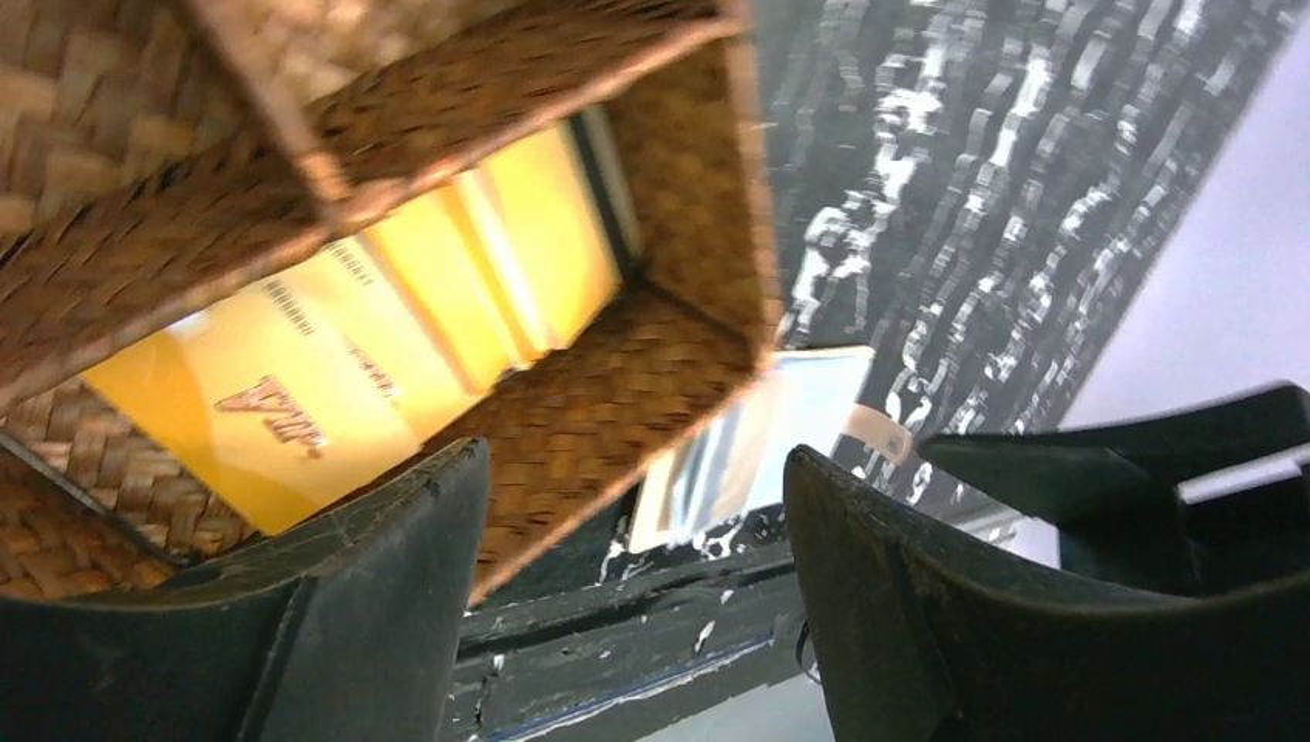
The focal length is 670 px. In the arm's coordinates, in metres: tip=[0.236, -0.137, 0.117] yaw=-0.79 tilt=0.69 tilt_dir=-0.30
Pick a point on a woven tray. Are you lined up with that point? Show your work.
Woven tray: at (206, 147)
Spot straight below the gripper: (473, 312)
Error right in the image ≈ -0.055 m
Error up in the image ≈ 0.055 m
Image right, in the arm's axes = (cos(yaw), sin(yaw)) = (cos(-0.79), sin(-0.79)) = (0.704, -0.710)
Image up, in the arm's axes = (-sin(yaw), cos(yaw)) = (0.710, 0.704)
Move = error right × image right + error up × image up = -0.055 × (0.704, -0.710) + 0.055 × (0.710, 0.704) = (0.000, 0.078) m
New position = tip + move = (0.236, -0.137) + (0.000, 0.078) = (0.236, -0.059) m
Length of the move = √(0.000² + 0.078²) = 0.078 m
Lined up (within 0.02 m)? 0.078 ≥ 0.02, so no
